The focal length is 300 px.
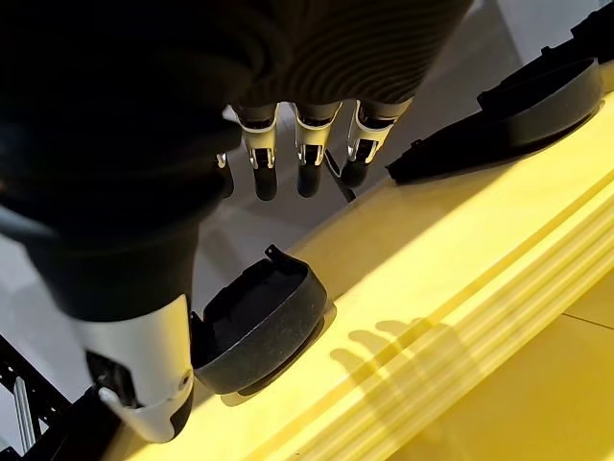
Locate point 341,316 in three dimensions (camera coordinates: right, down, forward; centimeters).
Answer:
(4.1, 6.0, 25.4)

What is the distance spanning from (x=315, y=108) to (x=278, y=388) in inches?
7.32

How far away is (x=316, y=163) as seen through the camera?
17.4cm

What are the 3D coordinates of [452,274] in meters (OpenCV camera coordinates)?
(0.112, 0.020, 0.213)

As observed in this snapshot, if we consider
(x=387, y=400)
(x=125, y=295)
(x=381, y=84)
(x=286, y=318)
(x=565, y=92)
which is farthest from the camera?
(x=565, y=92)

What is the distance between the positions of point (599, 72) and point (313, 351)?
0.372 meters

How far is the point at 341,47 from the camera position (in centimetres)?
6.8

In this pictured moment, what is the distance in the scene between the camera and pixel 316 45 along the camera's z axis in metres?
0.066

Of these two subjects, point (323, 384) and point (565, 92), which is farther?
point (565, 92)

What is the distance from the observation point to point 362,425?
174 mm

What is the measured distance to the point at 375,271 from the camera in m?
0.288

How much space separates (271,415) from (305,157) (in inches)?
6.47

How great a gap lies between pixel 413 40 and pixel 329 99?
2.4 centimetres

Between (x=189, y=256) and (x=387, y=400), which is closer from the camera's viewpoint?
(x=189, y=256)

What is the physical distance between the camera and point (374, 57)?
7.2cm

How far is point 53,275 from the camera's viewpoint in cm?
5.5

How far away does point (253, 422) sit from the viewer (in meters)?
0.205

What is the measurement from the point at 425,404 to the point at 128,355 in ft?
0.577

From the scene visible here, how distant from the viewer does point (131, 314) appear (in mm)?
64

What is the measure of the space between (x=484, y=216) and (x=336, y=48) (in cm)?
23.9

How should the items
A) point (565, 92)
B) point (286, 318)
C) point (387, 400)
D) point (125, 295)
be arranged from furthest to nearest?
point (565, 92) → point (286, 318) → point (387, 400) → point (125, 295)

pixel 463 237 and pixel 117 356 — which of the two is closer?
pixel 117 356

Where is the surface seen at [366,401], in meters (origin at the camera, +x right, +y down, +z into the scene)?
(0.042, 0.089, 0.173)
